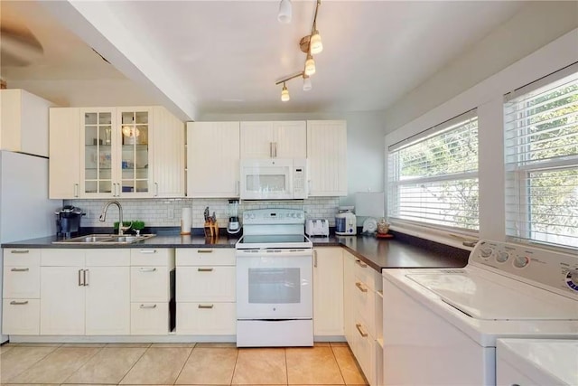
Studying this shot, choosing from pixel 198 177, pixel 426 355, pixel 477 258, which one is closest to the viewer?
pixel 426 355

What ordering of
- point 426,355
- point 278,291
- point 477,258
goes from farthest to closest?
1. point 278,291
2. point 477,258
3. point 426,355

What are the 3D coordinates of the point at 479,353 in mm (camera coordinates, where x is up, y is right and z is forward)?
(-475, 562, 744)

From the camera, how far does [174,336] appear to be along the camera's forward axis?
2277mm

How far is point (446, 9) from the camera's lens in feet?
4.36

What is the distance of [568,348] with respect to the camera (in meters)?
0.67

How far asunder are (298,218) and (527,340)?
82.6 inches

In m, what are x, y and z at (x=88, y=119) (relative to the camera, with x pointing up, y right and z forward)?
(0.77, -2.11, 2.64)

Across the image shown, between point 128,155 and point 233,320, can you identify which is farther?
point 128,155

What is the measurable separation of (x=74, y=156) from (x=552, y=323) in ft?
12.0

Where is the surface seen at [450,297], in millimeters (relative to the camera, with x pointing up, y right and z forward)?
(-413, 635, 991)

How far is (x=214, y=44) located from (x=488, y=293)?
78.2 inches

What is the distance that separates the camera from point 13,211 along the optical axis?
229 centimetres

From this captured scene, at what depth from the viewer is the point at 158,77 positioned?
6.14 ft

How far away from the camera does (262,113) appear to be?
295cm

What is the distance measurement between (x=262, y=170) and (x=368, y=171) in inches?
50.8

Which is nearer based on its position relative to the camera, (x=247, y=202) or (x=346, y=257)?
(x=346, y=257)

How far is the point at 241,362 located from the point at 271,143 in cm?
199

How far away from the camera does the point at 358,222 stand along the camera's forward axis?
2.93 m

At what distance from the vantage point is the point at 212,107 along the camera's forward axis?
2.75 meters

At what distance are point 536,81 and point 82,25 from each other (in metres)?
2.18

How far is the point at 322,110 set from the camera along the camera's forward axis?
9.55ft

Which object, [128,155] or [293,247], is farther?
[128,155]
